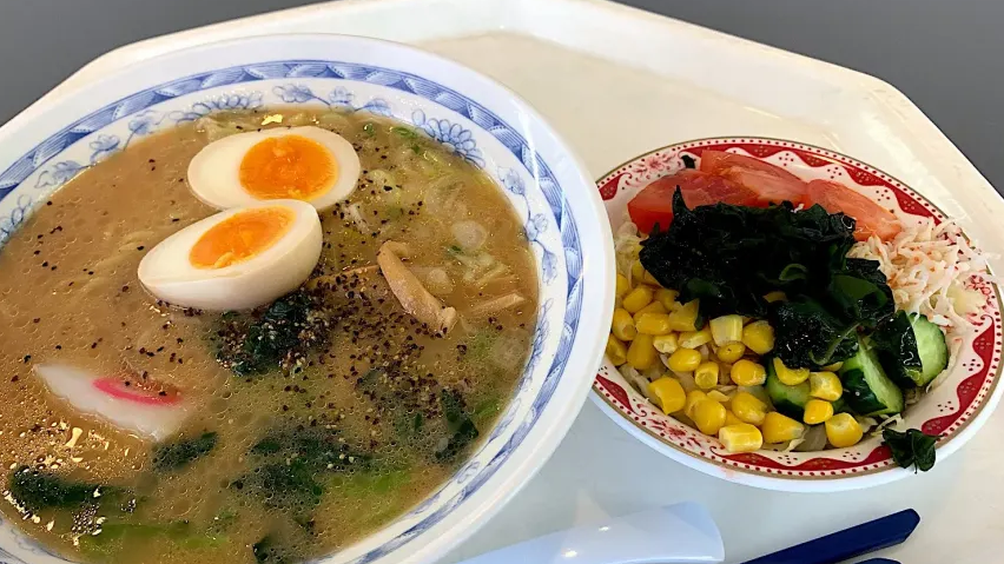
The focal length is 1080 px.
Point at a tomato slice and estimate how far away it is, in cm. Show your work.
Position in the image: (692, 192)
Endpoints: (628, 207), (750, 190)
Size in pixels = sqrt((750 - 628)^2 + (207 - 190)^2) = 123 px
Actual size ≈ 4.3 cm
Depth = focal length * actual size / size in pixels = 1080 * 4.3 / 123 = 37.8 cm
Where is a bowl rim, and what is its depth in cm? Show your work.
Position in the image: (825, 478)
Endpoints: (659, 150), (903, 475)
Size in pixels = sqrt((903 - 659)^2 + (475 - 150)^2) = 406 px
Actual size ≈ 11.8 cm
Depth = focal length * actual size / size in pixels = 1080 * 11.8 / 406 = 31.4 cm
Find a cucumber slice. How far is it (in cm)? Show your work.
Position in the image: (869, 385)
Endpoints: (852, 356), (887, 415)
Size in pixels = sqrt((887 - 852)^2 + (415 - 356)^2) = 69 px
Actual size ≈ 2.1 cm
Depth = focal length * actual size / size in pixels = 1080 * 2.1 / 69 = 32.9 cm
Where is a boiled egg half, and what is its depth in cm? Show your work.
Position in the image: (235, 257)
Endpoints: (143, 283), (319, 233)
Size in pixels = sqrt((319 - 143)^2 + (283 - 233)^2) = 183 px
Actual size ≈ 5.8 cm
Depth = focal length * actual size / size in pixels = 1080 * 5.8 / 183 = 34.2 cm
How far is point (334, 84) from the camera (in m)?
0.374
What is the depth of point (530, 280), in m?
0.324
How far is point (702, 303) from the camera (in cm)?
34.9
